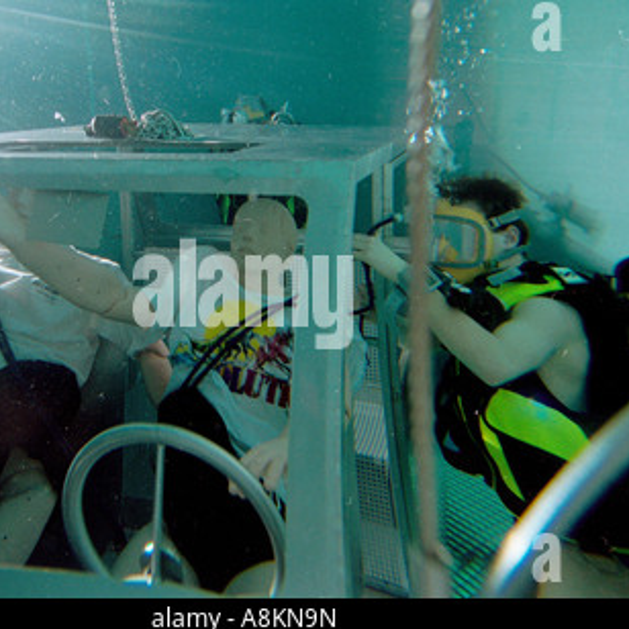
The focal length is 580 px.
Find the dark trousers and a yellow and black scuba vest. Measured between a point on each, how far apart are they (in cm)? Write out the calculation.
Dark trousers: at (207, 501), depth ≈ 119.7 cm
Yellow and black scuba vest: at (542, 421), depth ≈ 123.9 cm
Gap in the image plane ≈ 73.2 cm
Depth gap = 123.9 - 119.7 = 4.2 cm
Straight-line distance = sqrt(gap in the image plane^2 + depth gap^2) = sqrt(73.2^2 + 4.2^2) = 73.3 cm
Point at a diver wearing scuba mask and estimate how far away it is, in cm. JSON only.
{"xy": [529, 366], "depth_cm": 120.9}
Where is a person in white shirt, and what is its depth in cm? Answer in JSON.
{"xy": [223, 384], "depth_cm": 129.0}
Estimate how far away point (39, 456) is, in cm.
132.3
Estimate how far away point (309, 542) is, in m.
0.755
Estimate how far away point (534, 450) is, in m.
1.239
